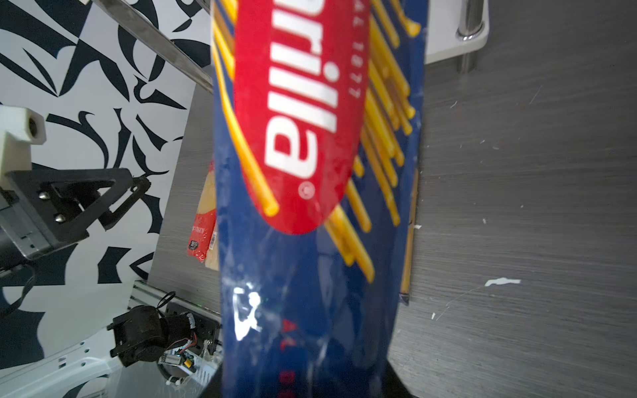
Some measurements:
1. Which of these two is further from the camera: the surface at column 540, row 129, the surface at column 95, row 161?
The surface at column 95, row 161.
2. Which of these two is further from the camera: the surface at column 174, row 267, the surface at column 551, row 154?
The surface at column 174, row 267.
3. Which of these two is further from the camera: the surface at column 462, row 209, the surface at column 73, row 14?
The surface at column 73, row 14.
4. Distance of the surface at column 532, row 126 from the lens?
29.4 cm.
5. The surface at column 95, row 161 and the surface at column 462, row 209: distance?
87.0 cm.
